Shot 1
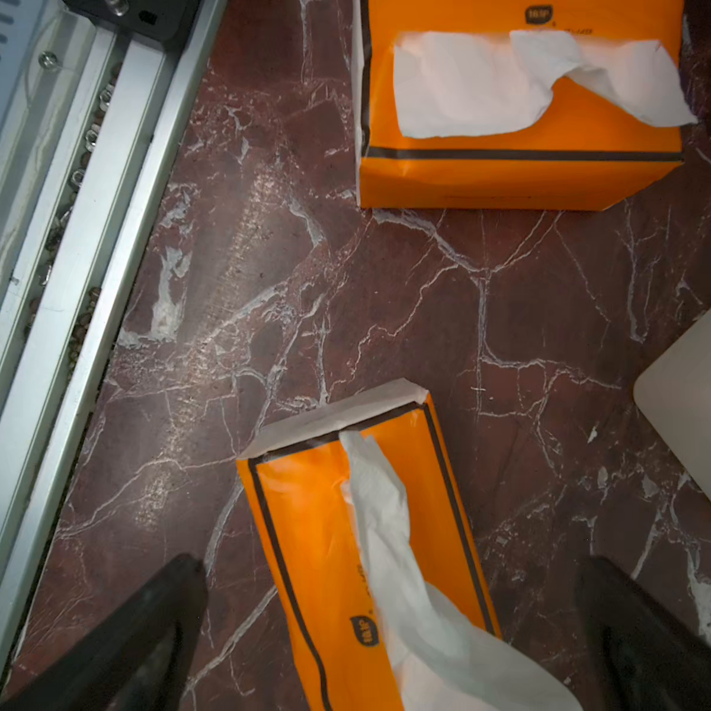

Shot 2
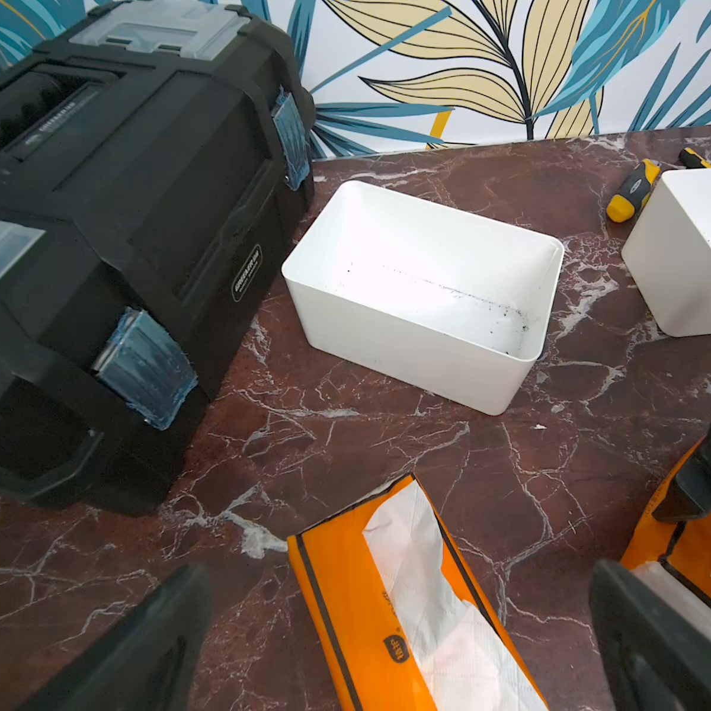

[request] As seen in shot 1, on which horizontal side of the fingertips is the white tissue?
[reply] Right.
